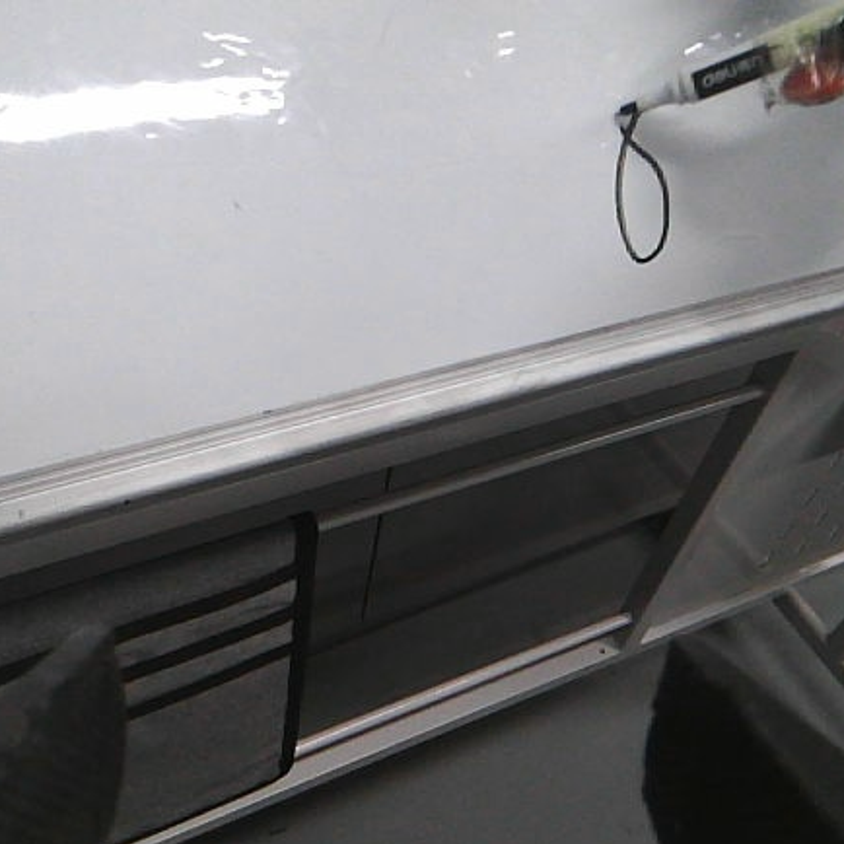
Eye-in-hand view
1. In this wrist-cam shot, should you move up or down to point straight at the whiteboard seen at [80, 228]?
Up.
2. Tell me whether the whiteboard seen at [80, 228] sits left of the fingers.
Yes.
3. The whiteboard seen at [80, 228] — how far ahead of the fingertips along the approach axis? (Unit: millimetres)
~214 mm.
